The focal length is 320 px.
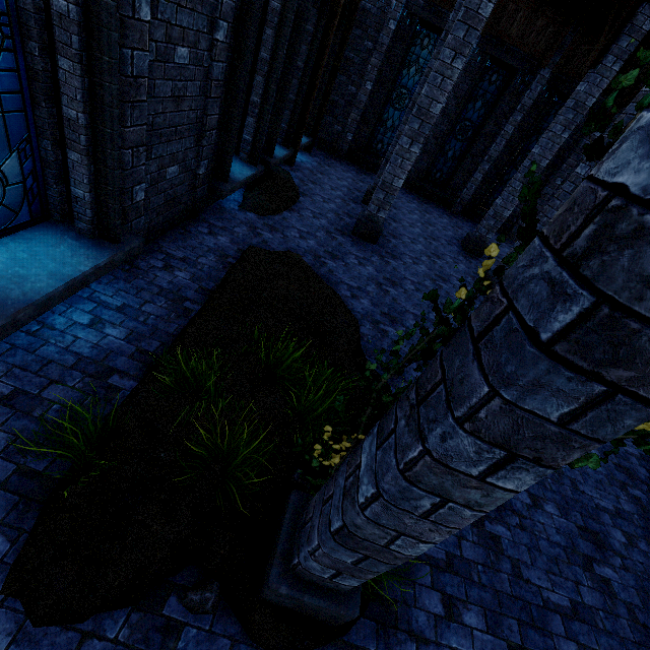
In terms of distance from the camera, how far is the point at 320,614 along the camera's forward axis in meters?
2.41

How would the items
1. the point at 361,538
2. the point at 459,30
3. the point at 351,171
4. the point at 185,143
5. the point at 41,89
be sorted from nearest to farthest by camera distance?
the point at 361,538 < the point at 41,89 < the point at 185,143 < the point at 459,30 < the point at 351,171

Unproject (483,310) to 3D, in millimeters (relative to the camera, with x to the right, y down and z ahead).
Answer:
(608, -56, 1243)

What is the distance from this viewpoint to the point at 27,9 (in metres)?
2.66

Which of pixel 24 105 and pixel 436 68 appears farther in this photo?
pixel 436 68

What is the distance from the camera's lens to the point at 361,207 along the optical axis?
10.8m

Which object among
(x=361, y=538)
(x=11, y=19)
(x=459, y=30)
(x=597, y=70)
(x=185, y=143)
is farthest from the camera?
(x=597, y=70)

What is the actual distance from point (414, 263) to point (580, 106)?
6184 millimetres

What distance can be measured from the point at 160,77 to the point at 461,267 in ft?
29.1

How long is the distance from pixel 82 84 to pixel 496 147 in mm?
15158

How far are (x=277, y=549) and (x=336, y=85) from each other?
16.0m

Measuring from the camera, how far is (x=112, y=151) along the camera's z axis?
3.37 m

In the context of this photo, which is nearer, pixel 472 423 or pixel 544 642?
pixel 472 423

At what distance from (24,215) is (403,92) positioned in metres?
14.7

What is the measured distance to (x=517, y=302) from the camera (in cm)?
106

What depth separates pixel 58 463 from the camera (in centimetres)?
271

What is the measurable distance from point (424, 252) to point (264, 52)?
20.7 ft

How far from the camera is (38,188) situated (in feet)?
11.4

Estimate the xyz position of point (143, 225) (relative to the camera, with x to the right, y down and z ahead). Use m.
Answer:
(-2.75, -1.50, 4.93)

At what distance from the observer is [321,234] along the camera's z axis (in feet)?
26.5

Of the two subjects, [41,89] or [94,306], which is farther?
[94,306]

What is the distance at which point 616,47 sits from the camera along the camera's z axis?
8086 mm

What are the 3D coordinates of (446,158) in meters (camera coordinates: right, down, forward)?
(5.47, -7.48, 14.64)
